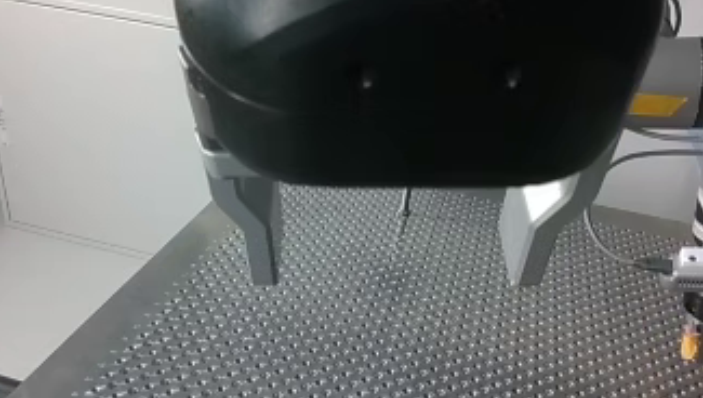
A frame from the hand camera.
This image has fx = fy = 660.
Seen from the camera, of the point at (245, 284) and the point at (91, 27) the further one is the point at (91, 27).
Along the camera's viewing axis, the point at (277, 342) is 64.6 cm out.
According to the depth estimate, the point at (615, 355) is 68.8 cm from the camera.
